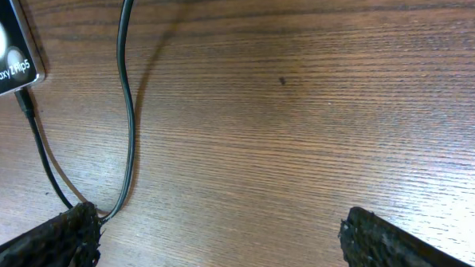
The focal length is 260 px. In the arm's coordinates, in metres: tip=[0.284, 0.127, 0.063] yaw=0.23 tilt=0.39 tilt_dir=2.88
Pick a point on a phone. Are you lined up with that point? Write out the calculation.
Phone: pixel (5, 52)
Spot straight below the gripper: (264, 152)
Offset right in the picture ≈ -0.216 m
Offset up in the picture ≈ 0.061 m
Picture right, in the arm's axes = (cos(yaw), sin(yaw)) = (cos(0.23), sin(0.23)) = (0.974, 0.228)
Picture up, in the arm's axes = (-sin(yaw), cos(yaw)) = (-0.228, 0.974)
Move = offset right · picture right + offset up · picture up = -0.216 · (0.974, 0.228) + 0.061 · (-0.228, 0.974) = (-0.224, 0.010) m
Goal = tip + move = (0.284, 0.127) + (-0.224, 0.010) = (0.060, 0.137) m
Length of the move = √((-0.224)² + 0.010²) = 0.224 m
Lined up (within 0.02 m)? 0.224 ≥ 0.02, so no
